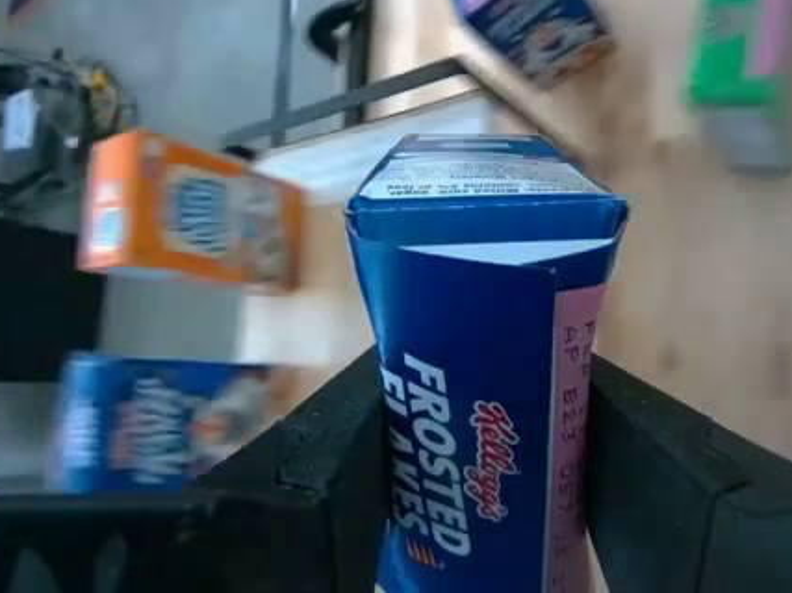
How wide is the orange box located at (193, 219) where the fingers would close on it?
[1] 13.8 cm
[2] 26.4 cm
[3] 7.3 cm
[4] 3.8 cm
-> 3
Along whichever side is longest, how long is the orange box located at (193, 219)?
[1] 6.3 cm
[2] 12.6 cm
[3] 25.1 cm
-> 2
